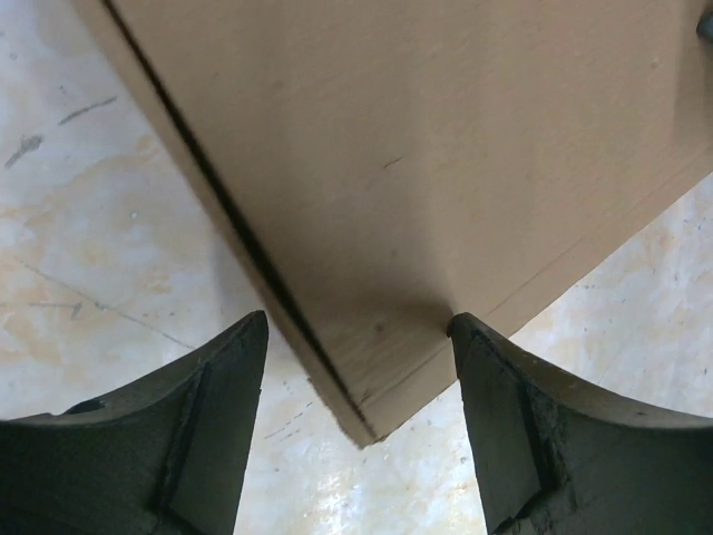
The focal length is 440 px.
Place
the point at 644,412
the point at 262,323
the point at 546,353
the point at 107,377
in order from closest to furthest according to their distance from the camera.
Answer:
the point at 644,412, the point at 262,323, the point at 107,377, the point at 546,353

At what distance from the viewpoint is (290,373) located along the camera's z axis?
0.198 meters

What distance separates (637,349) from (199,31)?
0.341 metres

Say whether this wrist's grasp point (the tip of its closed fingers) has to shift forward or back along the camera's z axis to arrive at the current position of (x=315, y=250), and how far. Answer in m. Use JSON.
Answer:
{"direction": "back", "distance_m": 0.019}

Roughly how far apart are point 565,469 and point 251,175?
10.6 centimetres

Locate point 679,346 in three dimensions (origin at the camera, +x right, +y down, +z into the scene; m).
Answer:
(0.252, 0.062, 0.342)

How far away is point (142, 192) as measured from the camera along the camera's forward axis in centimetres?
15.5

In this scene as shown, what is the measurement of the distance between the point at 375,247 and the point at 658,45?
0.454 feet

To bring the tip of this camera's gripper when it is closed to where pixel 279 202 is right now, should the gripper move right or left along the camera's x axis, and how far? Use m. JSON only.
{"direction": "left", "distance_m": 0.025}

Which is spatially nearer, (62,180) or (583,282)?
(62,180)

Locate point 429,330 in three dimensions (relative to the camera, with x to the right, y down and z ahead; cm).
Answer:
(2.3, 2.1, 15.0)

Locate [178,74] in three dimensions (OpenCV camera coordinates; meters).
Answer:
(-0.053, -0.056, 0.125)

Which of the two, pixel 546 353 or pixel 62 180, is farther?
pixel 546 353

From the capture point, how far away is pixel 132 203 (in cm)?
15.5

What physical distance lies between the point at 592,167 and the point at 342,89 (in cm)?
10.2

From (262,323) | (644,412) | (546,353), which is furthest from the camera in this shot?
(546,353)

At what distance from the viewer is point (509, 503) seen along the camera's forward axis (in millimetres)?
95

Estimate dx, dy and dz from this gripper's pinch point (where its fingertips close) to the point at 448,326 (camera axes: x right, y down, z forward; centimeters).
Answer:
(2.9, 0.1, 0.4)

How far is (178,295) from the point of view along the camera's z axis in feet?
0.555

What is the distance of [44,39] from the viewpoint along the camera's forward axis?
134 mm

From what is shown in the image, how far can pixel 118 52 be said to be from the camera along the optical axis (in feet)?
0.458

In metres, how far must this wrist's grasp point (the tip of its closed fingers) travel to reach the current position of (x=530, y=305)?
0.069

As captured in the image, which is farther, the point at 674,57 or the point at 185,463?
the point at 674,57

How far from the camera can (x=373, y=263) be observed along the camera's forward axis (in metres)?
0.135

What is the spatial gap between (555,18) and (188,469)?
6.53 inches

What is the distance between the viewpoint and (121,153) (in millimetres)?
150

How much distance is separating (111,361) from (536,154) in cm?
17.3
